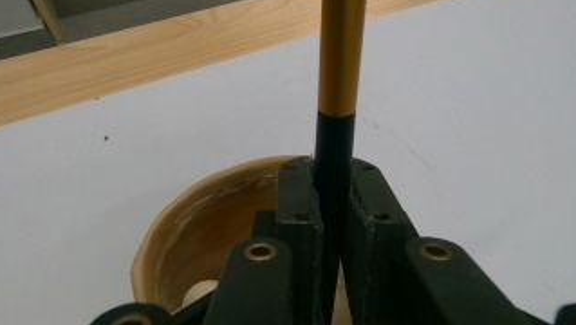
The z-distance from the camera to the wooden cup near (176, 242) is 10.8 centimeters.
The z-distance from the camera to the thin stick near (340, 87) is 7.7 centimeters.
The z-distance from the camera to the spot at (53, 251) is 19.1 centimeters.
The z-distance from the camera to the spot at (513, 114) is 25.3 centimeters.
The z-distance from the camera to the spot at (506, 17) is 31.6 centimeters.
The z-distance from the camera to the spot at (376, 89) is 26.4 centimeters.
